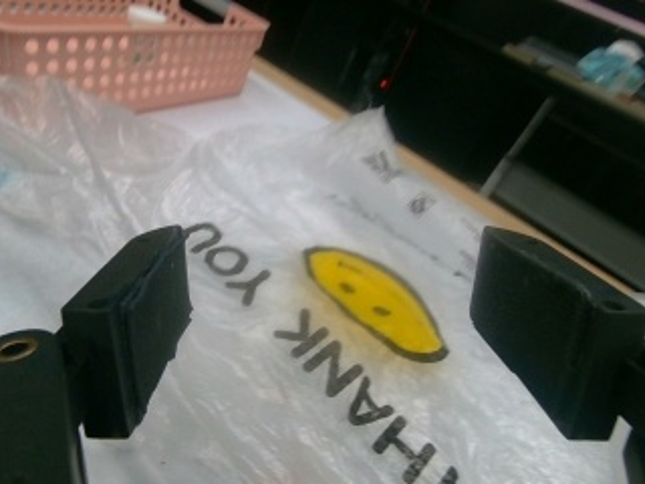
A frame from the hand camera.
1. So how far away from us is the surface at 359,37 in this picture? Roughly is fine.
71 inches.
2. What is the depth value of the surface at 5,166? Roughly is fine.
10 inches.
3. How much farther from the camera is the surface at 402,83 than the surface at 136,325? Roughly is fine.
78 inches.
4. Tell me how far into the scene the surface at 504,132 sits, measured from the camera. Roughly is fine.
65 inches.
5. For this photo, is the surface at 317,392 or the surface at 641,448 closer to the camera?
The surface at 641,448.
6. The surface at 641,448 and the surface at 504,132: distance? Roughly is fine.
69 inches.
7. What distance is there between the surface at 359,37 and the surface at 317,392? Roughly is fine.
72 inches.
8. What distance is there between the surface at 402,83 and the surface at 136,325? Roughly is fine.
85 inches.
